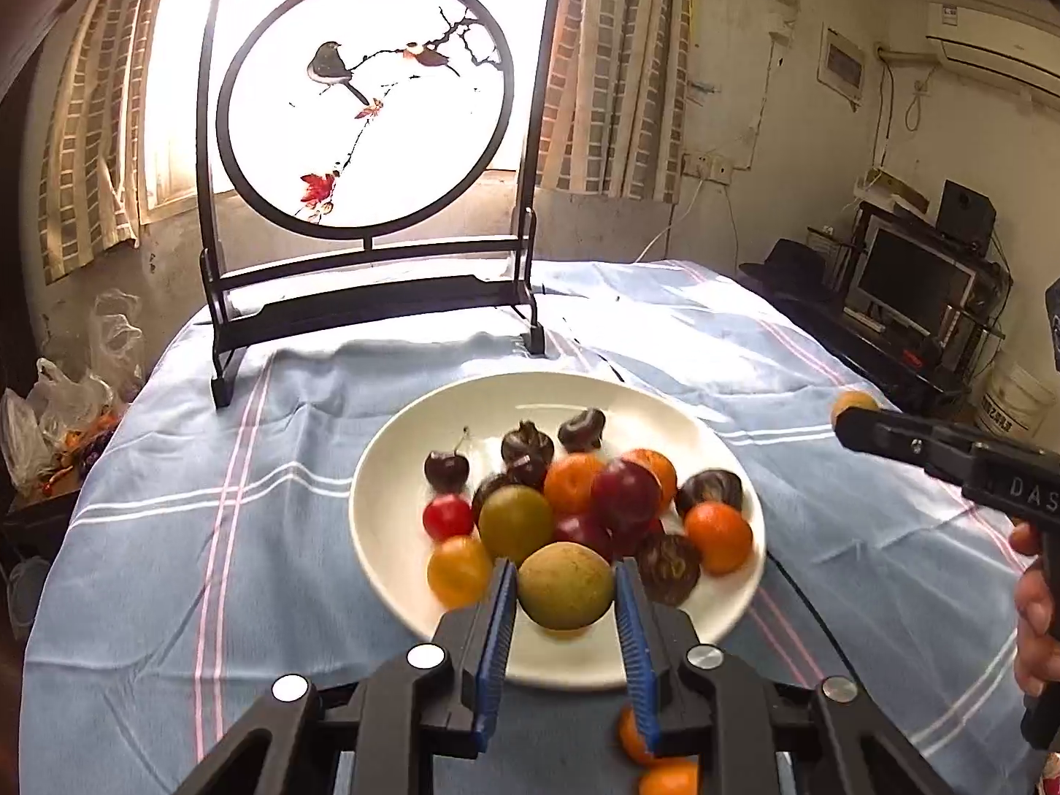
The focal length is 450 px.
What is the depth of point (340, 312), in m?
0.416
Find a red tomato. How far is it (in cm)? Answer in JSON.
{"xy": [449, 517], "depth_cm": 24.2}
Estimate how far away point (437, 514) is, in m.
0.243
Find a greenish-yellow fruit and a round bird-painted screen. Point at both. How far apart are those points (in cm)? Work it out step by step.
Greenish-yellow fruit: at (565, 586), depth ≈ 11.0 cm
Round bird-painted screen: at (366, 113), depth ≈ 29.9 cm
Difference across the image ≈ 40.7 cm
Depth difference = 29.9 - 11.0 = 18.9 cm
Distance = √(difference across the image² + depth difference²) = √(40.7² + 18.9²) = 44.9 cm
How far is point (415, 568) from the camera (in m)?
0.236
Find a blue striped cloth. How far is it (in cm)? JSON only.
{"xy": [203, 567], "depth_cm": 21.2}
